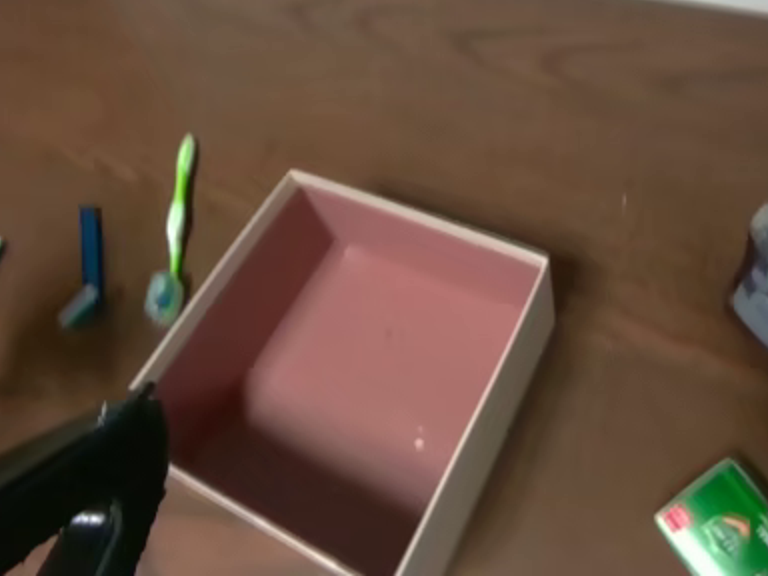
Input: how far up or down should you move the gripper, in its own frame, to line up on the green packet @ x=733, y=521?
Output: Down 21.9 centimeters.
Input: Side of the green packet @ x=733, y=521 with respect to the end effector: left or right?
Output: Right.
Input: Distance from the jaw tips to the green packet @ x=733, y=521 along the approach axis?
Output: About 17.2 centimeters.
